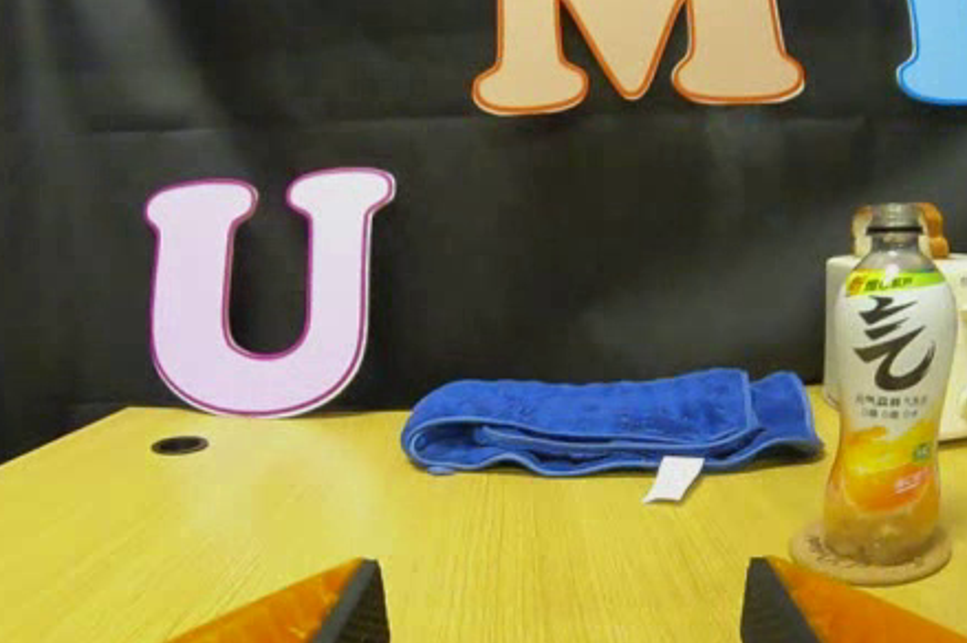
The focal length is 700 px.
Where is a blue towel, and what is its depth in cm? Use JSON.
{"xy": [562, 428], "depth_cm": 53.3}
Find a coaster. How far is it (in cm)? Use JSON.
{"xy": [935, 556], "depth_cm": 28.7}
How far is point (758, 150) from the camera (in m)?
0.672
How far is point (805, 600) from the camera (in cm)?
11.9
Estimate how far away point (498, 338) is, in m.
0.703
